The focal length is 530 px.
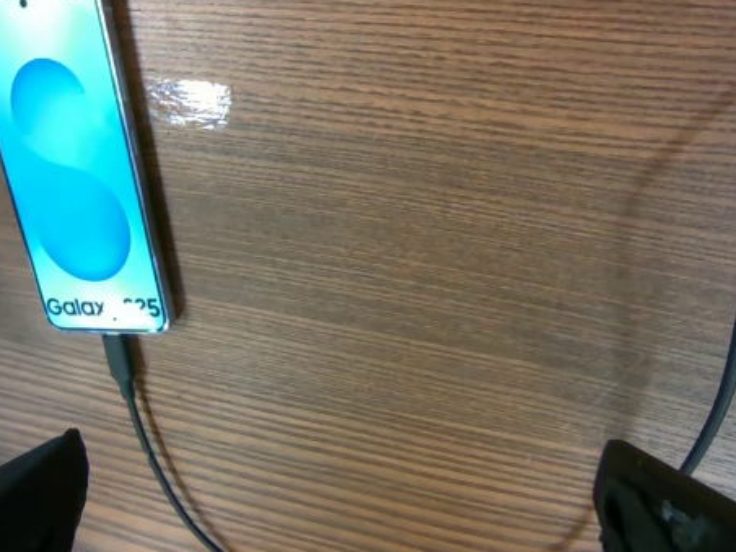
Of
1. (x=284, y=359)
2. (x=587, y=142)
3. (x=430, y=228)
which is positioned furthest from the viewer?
(x=284, y=359)

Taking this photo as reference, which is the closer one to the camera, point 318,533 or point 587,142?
point 587,142

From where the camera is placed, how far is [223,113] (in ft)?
0.670

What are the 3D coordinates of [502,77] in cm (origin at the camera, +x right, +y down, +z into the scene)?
(4.6, -6.8, 18.2)

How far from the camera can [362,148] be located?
0.199m

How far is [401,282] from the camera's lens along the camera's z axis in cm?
21.4

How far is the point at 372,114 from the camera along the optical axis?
0.637 feet

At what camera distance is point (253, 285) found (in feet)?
0.745

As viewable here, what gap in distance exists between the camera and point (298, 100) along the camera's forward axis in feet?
0.647

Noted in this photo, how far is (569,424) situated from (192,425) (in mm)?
175

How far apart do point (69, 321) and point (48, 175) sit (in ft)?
0.230

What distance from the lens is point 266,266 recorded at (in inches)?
8.77

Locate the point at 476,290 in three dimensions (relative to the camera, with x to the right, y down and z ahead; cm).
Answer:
(4.2, 0.6, 20.9)

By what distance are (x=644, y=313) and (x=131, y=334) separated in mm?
216

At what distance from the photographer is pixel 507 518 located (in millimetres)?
243

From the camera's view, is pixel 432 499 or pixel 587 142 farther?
pixel 432 499

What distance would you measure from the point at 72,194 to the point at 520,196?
0.184 metres

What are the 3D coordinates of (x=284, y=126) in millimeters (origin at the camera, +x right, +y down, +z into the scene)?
(-32, -58, 202)

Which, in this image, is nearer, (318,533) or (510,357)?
(510,357)

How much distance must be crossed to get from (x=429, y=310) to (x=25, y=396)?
226 mm

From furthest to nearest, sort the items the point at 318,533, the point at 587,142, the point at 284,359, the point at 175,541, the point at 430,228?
the point at 175,541, the point at 318,533, the point at 284,359, the point at 430,228, the point at 587,142

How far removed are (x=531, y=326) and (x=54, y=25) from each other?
8.61 inches

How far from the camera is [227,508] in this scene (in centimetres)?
27.5
